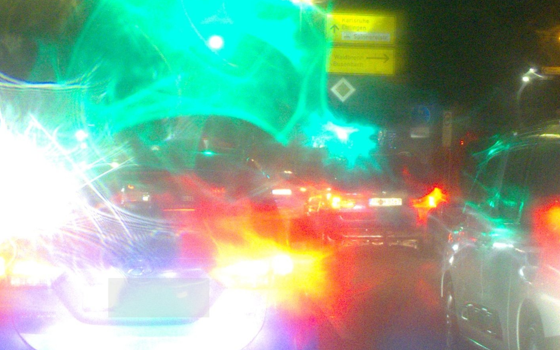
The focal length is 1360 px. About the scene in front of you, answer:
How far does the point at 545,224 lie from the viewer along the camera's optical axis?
7.07 meters

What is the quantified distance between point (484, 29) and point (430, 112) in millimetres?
4926

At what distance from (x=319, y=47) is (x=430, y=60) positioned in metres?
5.03

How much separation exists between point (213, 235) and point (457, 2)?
111 feet

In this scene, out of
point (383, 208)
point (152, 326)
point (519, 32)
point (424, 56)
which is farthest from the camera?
point (424, 56)

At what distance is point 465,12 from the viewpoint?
4308 cm

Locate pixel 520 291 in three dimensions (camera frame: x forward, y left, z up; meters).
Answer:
(7.87, -1.38, -0.66)

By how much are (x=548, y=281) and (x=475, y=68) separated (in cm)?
3224

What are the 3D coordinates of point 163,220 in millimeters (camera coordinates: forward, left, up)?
(6145, 524, -202)

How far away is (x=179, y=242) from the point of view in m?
6.16

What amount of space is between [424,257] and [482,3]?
23.3 m

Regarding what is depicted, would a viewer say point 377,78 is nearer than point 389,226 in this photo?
No

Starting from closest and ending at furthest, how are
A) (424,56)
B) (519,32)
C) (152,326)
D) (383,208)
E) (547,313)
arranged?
(152,326) → (547,313) → (383,208) → (519,32) → (424,56)

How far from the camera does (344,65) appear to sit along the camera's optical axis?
4340 centimetres

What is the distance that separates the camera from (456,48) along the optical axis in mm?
43492

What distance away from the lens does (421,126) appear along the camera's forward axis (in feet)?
130

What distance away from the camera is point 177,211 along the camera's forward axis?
611cm

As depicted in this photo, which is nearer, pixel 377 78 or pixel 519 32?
pixel 519 32

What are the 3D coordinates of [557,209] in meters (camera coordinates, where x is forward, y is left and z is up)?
(7.03, -1.42, -0.18)

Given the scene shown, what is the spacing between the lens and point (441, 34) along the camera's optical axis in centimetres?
4341

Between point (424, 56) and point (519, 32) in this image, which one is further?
point (424, 56)

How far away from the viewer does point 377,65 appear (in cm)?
4346

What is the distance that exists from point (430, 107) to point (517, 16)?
5.45 meters
